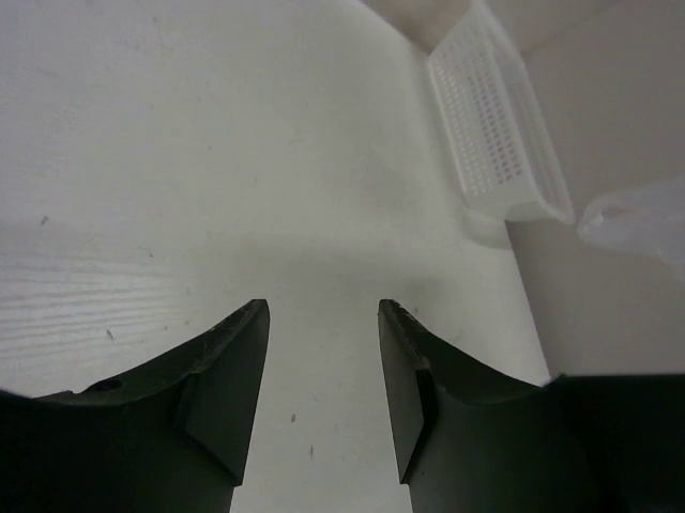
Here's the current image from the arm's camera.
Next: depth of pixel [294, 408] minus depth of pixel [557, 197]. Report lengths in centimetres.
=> approximately -45 cm
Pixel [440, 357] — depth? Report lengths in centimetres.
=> approximately 9 cm
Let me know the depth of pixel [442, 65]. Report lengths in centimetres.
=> approximately 65 cm
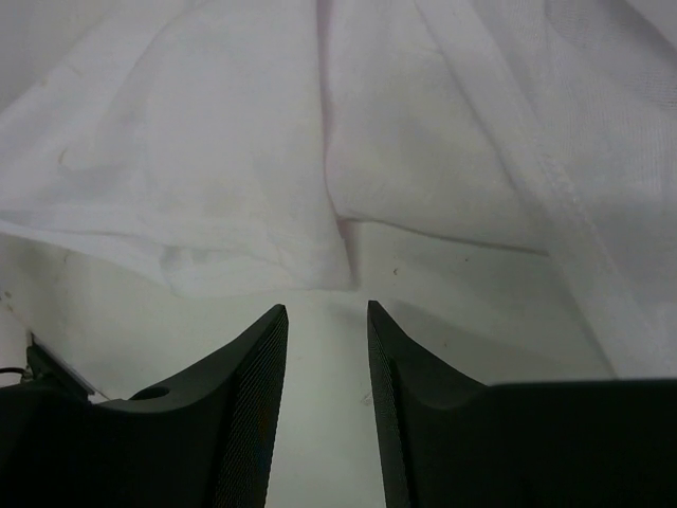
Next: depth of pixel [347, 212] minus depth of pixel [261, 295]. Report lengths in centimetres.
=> approximately -4 cm
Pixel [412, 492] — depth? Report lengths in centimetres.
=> approximately 7 cm
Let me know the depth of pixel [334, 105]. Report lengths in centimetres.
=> approximately 18 cm
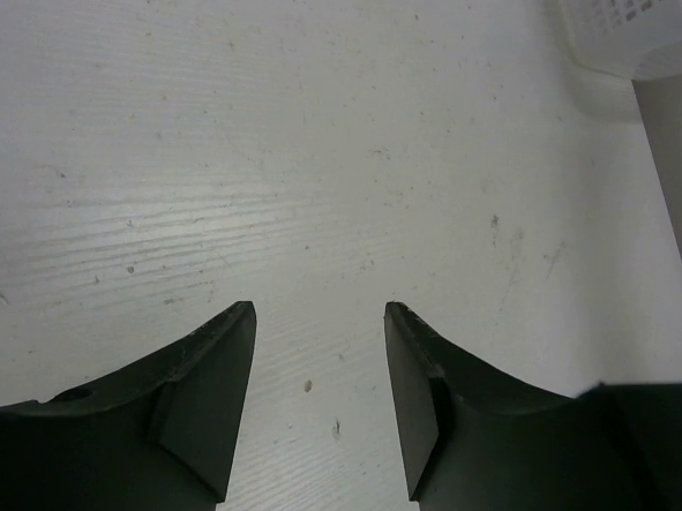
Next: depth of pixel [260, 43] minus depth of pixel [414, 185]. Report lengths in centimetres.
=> approximately -5 cm
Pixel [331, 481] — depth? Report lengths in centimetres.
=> approximately 22 cm
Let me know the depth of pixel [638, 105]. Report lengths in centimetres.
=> approximately 58 cm
